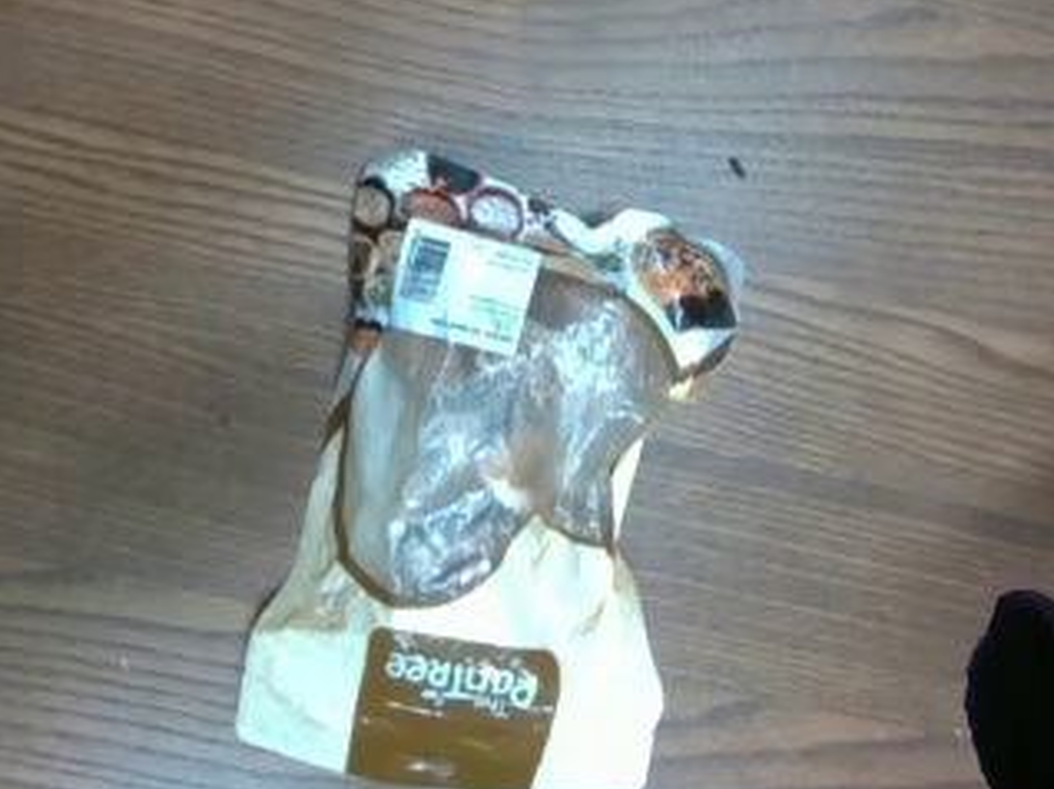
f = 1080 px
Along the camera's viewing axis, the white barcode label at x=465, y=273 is 38.2 cm out.
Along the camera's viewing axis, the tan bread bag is 37.4 cm out.
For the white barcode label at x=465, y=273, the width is 4.6 cm.
